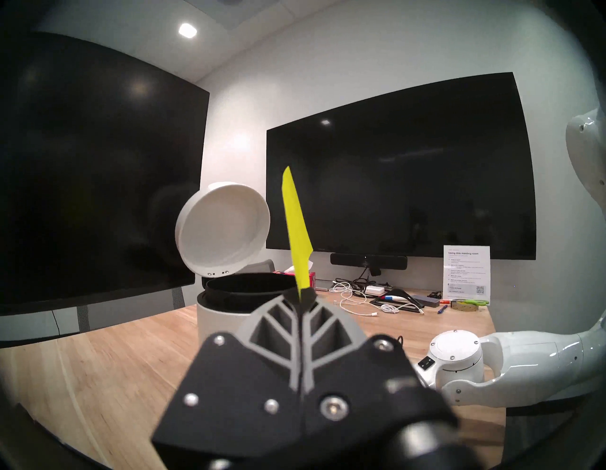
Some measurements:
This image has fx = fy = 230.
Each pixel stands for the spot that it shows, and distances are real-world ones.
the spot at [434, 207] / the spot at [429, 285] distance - 448 mm.
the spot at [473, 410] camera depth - 347 mm.
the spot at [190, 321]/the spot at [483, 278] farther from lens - The spot at [483, 278].
